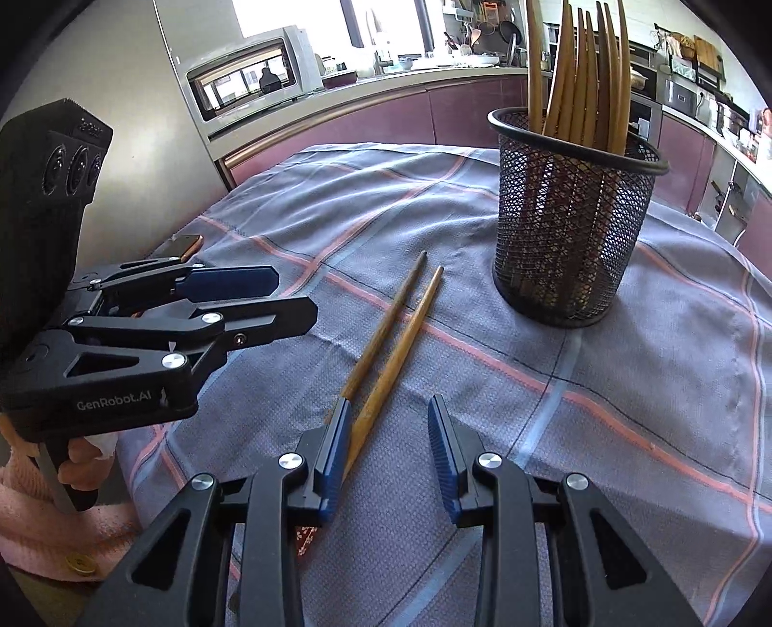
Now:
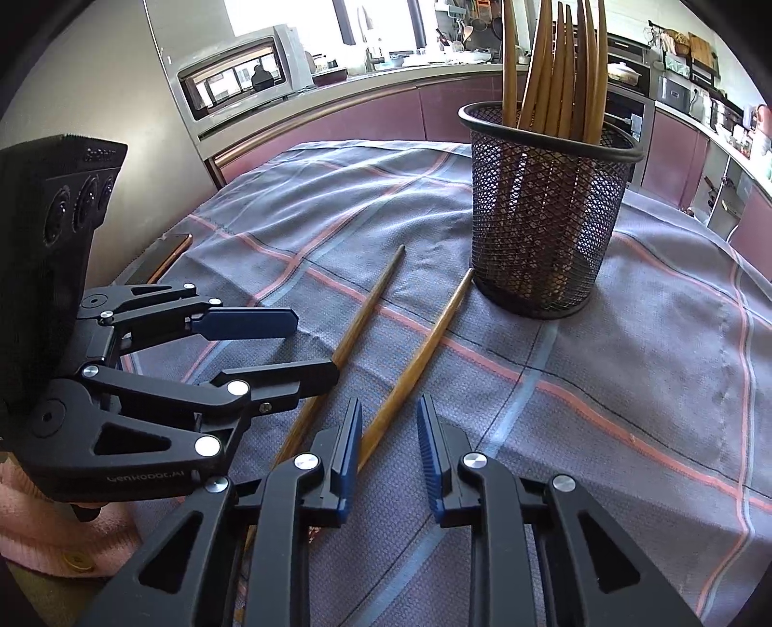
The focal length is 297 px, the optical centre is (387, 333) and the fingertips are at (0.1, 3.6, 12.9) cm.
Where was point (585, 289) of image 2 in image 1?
[607, 299]
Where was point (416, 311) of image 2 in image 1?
[440, 319]
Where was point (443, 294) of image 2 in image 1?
[467, 302]
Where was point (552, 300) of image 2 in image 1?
[577, 309]
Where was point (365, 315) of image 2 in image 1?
[389, 323]
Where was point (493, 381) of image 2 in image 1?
[520, 391]
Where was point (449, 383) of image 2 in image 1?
[476, 393]
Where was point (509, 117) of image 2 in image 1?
[535, 124]
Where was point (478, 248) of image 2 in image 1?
[504, 255]
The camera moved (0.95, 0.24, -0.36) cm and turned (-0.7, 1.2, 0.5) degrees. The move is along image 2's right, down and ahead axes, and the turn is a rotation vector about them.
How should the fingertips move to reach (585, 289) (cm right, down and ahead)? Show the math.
In image 1: (607, 299)
Lens distortion: too large to triangulate
Depth by eye ≈ 13.4 cm
Right of the camera ≈ 10.7 cm
Down from the camera ≈ -2.4 cm
Offset = (right, down, depth) - fingertips = (10.7, -2.4, 13.4) - (0.1, 3.6, 12.9) = (10.6, -6.0, 0.5) cm
Between the fingers? no
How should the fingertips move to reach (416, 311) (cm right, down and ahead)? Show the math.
In image 1: (440, 319)
Lens distortion: too large to triangulate
Depth by eye ≈ 16.3 cm
Right of the camera = (x - centre x) · depth / focal length = (416 - 387) · 16.3 / 297 = 1.6 cm
Down from the camera = (y - centre y) · depth / focal length = (311 - 333) · 16.3 / 297 = -1.2 cm
Offset = (right, down, depth) - fingertips = (1.6, -1.2, 16.3) - (0.1, 3.6, 12.9) = (1.5, -4.8, 3.4) cm
Between the fingers? no
